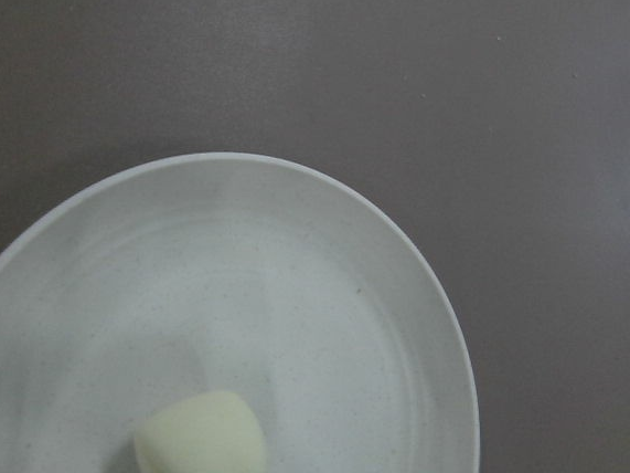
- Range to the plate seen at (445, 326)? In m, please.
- Roughly 0.219 meters from the viewpoint.
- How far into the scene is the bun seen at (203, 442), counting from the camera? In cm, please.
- Close to 16.6 centimeters.
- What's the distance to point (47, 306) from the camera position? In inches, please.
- 6.3 inches.
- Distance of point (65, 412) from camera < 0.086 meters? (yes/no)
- no
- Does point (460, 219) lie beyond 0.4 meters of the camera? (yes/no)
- no
